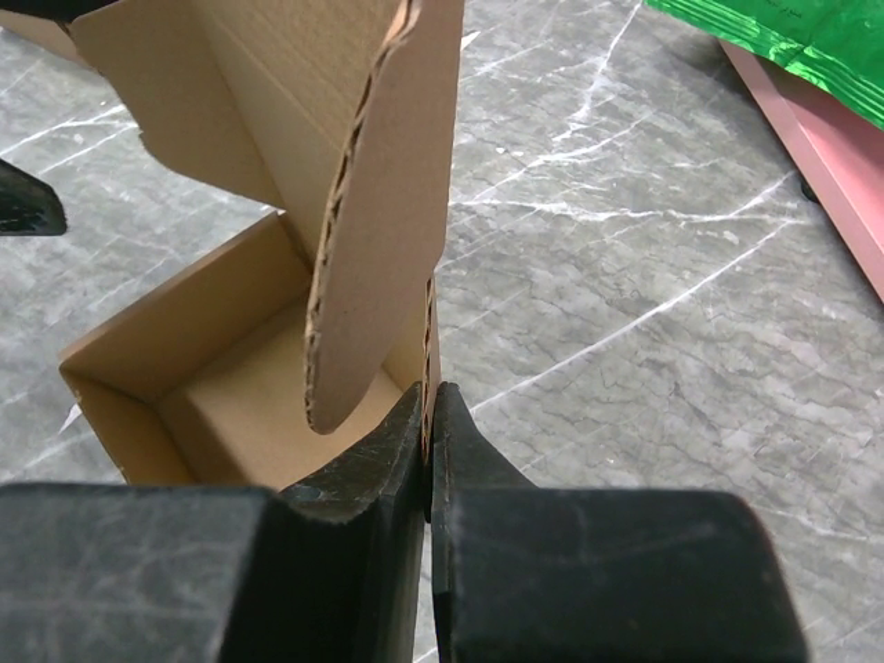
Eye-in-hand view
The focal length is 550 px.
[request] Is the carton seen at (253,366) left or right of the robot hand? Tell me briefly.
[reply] Left, as far as I can tell.
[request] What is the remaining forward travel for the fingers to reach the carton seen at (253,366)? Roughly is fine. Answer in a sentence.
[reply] That'd be 71 mm.
